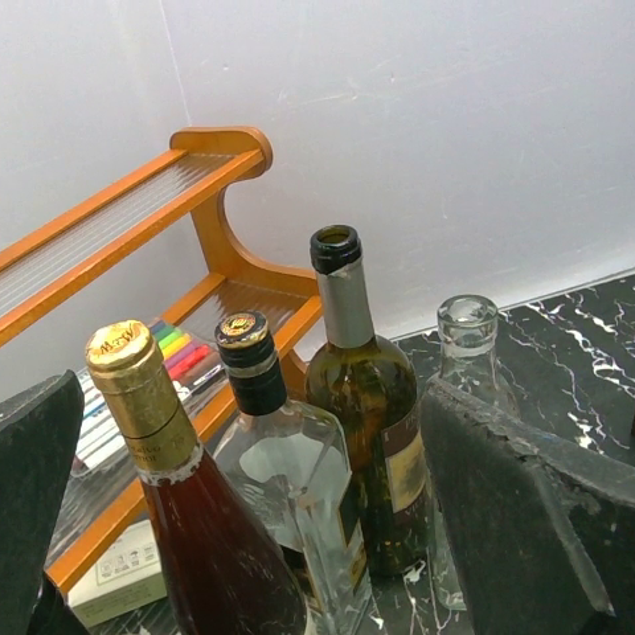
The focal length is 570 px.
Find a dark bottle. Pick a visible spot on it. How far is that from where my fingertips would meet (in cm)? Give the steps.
Where the fingertips would meet: at (246, 391), depth ≈ 14.9 cm
Dark bottle: at (361, 382), depth ≈ 35.1 cm
Forward = object depth - fingertip depth = 35.1 - 14.9 = 20.2 cm
Right of the fingertips ≈ 6.8 cm
Down from the fingertips ≈ 1.9 cm
Straight-line distance = √(forward² + right² + down²) = √(20.2² + 6.8² + 1.9²) = 21.4 cm
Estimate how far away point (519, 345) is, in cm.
62.9
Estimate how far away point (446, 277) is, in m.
0.685
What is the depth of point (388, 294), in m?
0.688
